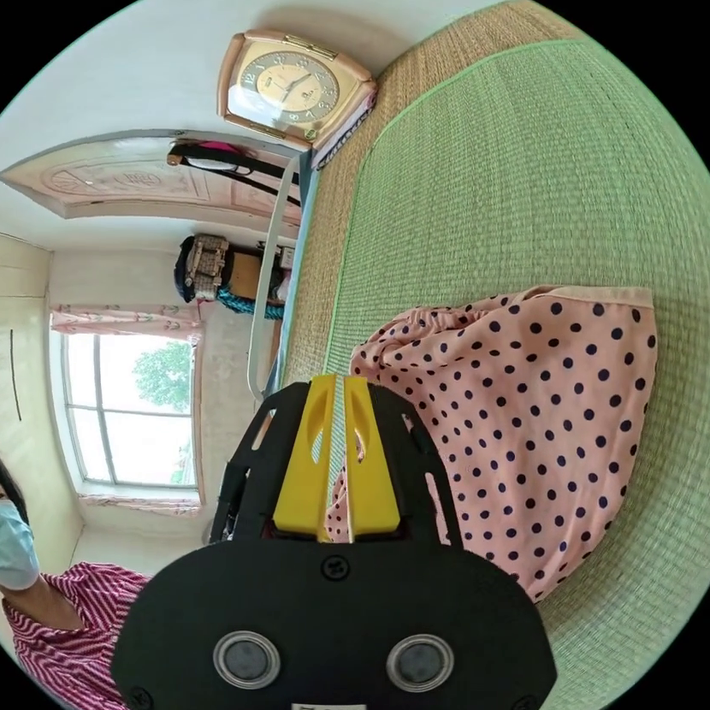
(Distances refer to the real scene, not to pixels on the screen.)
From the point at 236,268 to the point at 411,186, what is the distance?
2.000 meters

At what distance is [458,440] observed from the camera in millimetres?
188

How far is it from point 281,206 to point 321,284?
426 millimetres

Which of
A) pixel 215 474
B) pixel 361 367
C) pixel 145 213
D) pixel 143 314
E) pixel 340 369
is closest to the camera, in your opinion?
pixel 361 367

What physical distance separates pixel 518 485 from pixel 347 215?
1.697ft

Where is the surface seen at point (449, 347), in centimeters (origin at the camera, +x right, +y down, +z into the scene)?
(6.9, -0.6, 17.0)

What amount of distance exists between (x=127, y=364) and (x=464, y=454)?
11.184ft

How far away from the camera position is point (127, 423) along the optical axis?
2136mm

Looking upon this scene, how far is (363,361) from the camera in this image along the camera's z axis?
238 millimetres

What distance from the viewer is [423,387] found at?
21.9 cm

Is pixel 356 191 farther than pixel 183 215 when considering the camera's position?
No

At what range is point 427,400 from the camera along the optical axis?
0.721 feet

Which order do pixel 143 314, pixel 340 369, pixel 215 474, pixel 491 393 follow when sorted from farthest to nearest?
pixel 215 474 → pixel 143 314 → pixel 340 369 → pixel 491 393

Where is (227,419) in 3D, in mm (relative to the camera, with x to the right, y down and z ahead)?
(-1543, 754, 2556)

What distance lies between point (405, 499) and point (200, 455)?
3278 millimetres

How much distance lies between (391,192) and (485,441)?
359 millimetres

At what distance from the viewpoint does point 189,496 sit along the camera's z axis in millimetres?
2385

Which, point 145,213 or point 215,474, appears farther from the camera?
point 215,474

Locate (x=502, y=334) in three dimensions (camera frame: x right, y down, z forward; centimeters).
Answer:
(9.9, -1.6, 14.5)

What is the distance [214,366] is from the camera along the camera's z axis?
2426 millimetres

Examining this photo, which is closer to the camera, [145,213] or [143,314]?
[145,213]

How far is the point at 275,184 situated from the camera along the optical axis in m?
0.878

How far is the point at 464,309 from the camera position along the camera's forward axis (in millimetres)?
208
